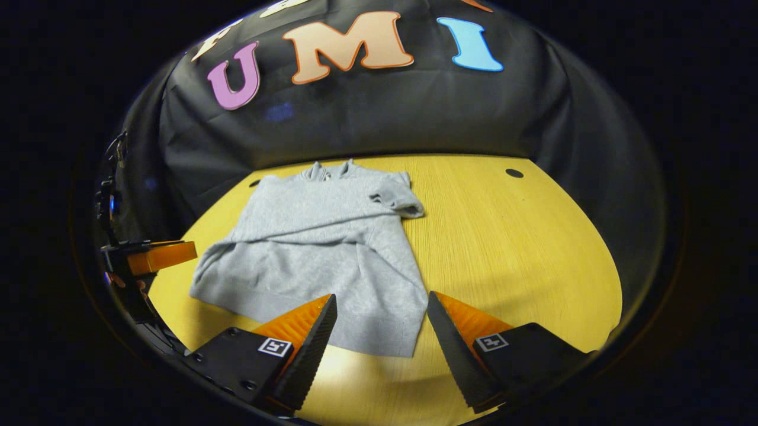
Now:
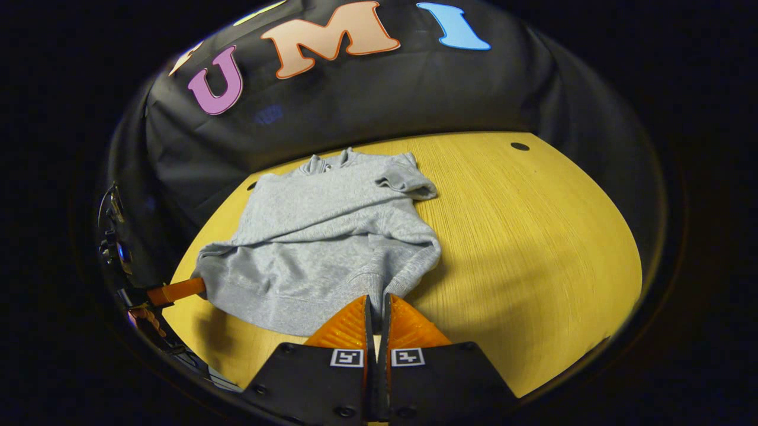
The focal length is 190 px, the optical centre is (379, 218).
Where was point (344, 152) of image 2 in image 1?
[345, 164]
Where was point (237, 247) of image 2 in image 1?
[235, 243]
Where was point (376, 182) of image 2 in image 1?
[370, 197]
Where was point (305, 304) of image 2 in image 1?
[292, 302]
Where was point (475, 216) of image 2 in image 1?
[456, 238]
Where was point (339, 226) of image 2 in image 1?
[330, 233]
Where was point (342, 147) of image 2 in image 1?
[344, 157]
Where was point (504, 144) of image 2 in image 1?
[499, 169]
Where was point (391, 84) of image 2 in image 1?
[400, 101]
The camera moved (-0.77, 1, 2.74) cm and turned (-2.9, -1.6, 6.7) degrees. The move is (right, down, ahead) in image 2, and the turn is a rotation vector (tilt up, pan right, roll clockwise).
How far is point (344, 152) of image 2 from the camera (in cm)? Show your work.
In image 1: (345, 164)
Lens distortion: too large to triangulate
Depth by eye ≈ 44.8 cm
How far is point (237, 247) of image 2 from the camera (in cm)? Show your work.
In image 1: (235, 243)
Lens distortion: too large to triangulate
Depth by eye ≈ 26.9 cm
